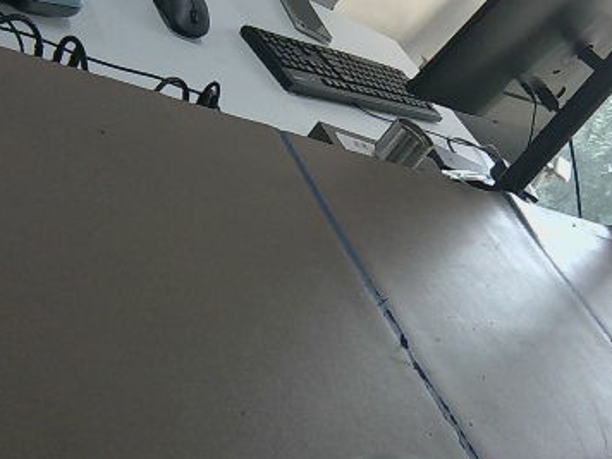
- depth of point (x=54, y=189): 0.517 metres
- point (x=568, y=442) distance from viewpoint: 0.679 metres
- closest to lens, point (x=165, y=112) or point (x=293, y=430): point (x=293, y=430)
- point (x=293, y=430) to point (x=54, y=189) dist: 0.215 metres
- camera-to-point (x=176, y=298) distance: 0.509 metres
- range to point (x=165, y=131): 0.657 metres
- point (x=542, y=442) depth (from camera): 0.653 metres
